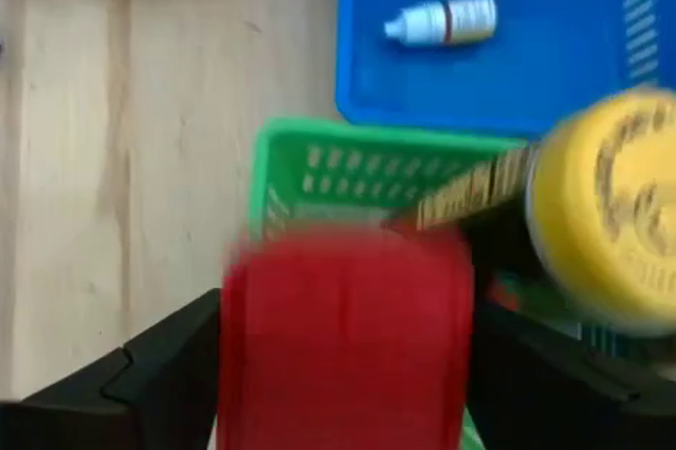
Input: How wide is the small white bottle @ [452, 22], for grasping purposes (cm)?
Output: Around 2 cm across.
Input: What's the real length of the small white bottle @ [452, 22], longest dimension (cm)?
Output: 5 cm.
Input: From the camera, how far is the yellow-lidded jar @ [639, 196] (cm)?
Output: Close to 9 cm.
